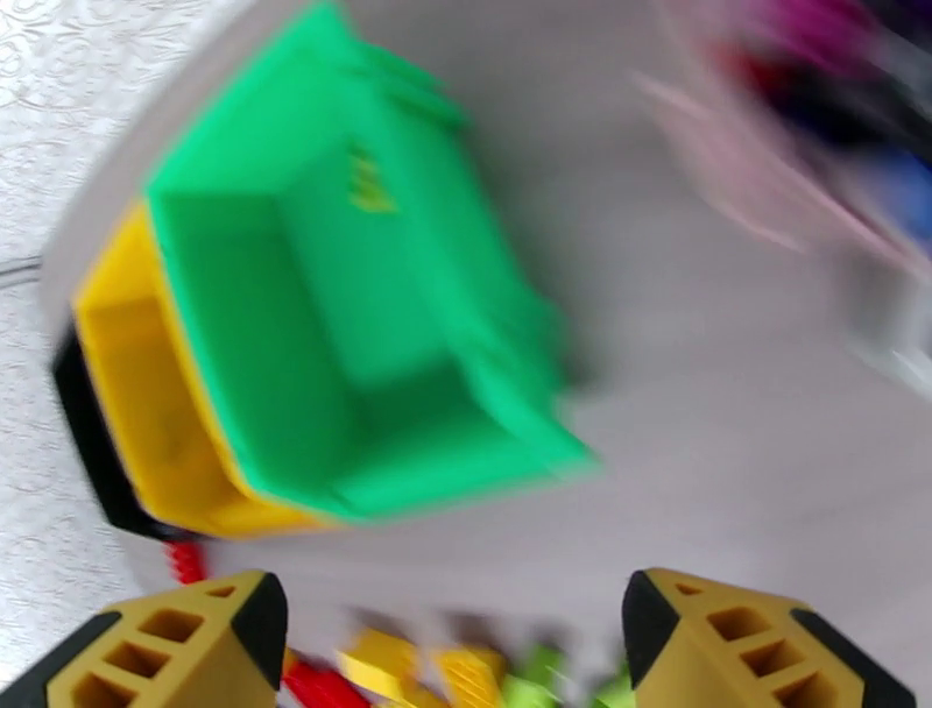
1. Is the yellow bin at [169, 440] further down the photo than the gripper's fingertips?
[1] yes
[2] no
2
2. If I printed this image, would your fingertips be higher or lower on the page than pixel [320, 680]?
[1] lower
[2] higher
2
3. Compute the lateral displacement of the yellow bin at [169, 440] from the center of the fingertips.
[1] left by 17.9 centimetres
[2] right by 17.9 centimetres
1
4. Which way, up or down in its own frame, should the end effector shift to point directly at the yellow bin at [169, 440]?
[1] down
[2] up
1
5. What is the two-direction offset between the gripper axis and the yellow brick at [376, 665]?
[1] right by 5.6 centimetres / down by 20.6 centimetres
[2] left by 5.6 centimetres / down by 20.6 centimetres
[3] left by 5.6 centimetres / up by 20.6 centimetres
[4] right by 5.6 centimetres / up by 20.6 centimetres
2
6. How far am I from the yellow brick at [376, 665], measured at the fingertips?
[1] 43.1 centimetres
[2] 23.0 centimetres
2
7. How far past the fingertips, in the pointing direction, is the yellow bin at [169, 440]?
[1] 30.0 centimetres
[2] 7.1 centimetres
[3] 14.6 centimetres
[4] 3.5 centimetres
3
